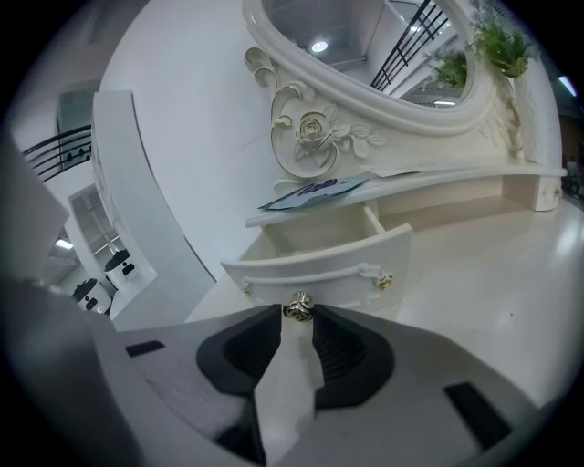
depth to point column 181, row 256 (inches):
26.0
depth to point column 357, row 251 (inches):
3.7
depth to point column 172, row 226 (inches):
24.8
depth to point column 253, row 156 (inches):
13.3
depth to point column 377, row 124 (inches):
6.8
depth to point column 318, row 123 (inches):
7.3
